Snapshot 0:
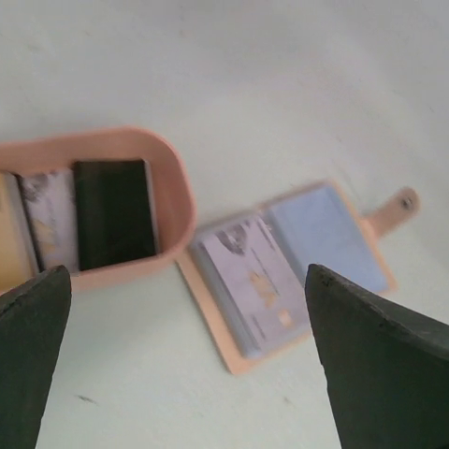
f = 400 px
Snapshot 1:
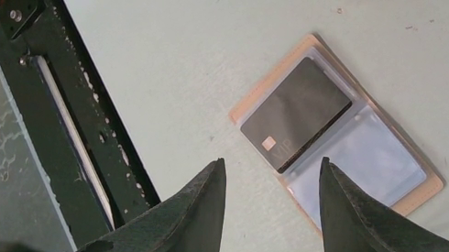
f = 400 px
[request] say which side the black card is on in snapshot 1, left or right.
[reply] right
